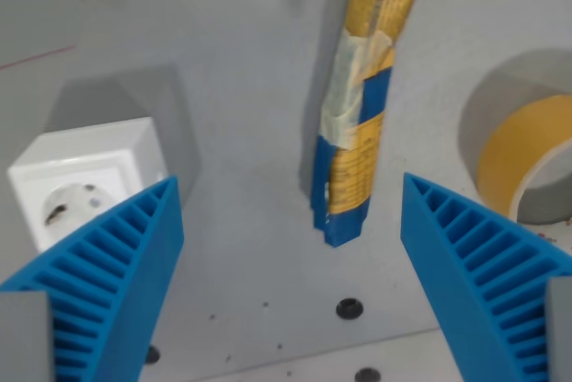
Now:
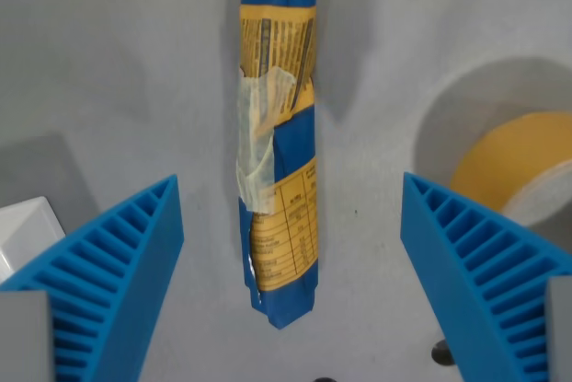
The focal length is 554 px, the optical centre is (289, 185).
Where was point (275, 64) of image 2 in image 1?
[380, 29]
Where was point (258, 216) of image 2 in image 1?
[340, 150]
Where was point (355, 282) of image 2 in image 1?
[392, 218]
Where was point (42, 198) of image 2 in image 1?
[150, 118]
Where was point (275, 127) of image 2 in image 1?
[365, 80]
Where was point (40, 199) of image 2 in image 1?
[149, 118]
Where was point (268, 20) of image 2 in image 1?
out of view
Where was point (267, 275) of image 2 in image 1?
[336, 200]
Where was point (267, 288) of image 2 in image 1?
[333, 211]
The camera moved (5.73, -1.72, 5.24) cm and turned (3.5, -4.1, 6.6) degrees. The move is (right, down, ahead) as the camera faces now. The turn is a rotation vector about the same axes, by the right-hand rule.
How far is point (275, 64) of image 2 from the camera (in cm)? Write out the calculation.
Same point in image 1: (380, 29)
Lens distortion: small
Corrected for the turn = (380, 29) rotated by (-3.5, 4.1, -6.6) degrees = (403, 51)
Disparity in x = 403 - 275 = 128 px
Pixels from centre = 403 - 289 = 114 px
Depth = (focal length * move right - pixels from centre * move ahead) / disparity = (554 * 5.73 - 114 * 5.24) / 128 = (3174.42 - 597.36) / 128 = 2577.06 / 128 = 20.1 cm
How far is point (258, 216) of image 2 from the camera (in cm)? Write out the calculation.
Same point in image 1: (340, 150)
Lens distortion: small
Corrected for the turn = (340, 150) rotated by (-3.5, 4.1, -6.6) degrees = (378, 176)
Disparity in x = 378 - 258 = 120 px
Pixels from centre = 378 - 289 = 89 px
Depth = (focal length * move right - pixels from centre * move ahead) / disparity = (554 * 5.73 - 89 * 5.24) / 120 = (3174.42 - 466.36) / 120 = 2708.06 / 120 = 22.6 cm
